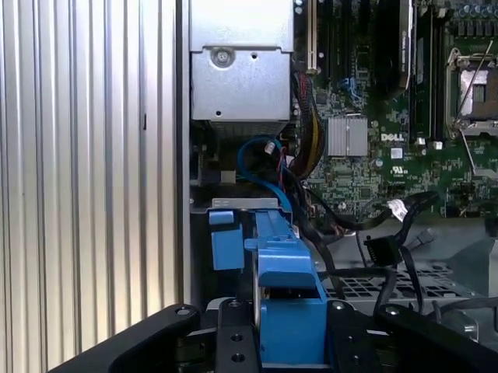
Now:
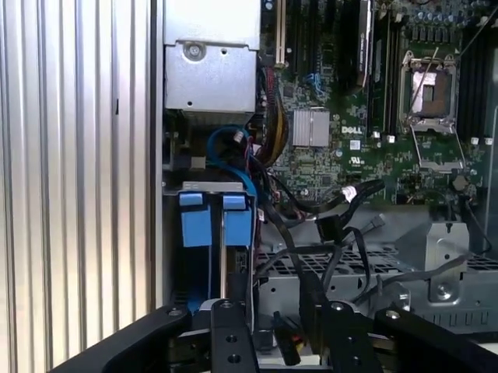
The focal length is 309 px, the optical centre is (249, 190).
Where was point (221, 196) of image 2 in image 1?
[253, 214]
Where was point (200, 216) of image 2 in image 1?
[231, 235]
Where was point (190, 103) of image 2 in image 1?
[218, 113]
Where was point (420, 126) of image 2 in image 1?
[471, 130]
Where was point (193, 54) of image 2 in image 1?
[221, 61]
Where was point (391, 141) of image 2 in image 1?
[438, 147]
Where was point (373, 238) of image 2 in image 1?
[421, 255]
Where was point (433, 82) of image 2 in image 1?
[484, 81]
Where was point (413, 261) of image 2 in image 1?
[472, 283]
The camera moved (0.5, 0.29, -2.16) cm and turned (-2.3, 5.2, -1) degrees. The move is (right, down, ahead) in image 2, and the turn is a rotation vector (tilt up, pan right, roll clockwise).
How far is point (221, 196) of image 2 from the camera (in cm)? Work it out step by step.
In image 1: (253, 214)
Lens distortion: small
Corrected for the turn = (253, 214) rotated by (2.3, -5.2, 1) degrees = (225, 201)
Parallax in y = 201 - 196 = 5 px, too small to triangulate
Depth ≈ 23.5 cm
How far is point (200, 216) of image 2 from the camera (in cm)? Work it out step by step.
In image 1: (231, 235)
Lens distortion: small
Corrected for the turn = (231, 235) rotated by (2.3, -5.2, 1) degrees = (202, 222)
Parallax in y = 222 - 216 = 6 px, too small to triangulate
Depth ≈ 22.9 cm
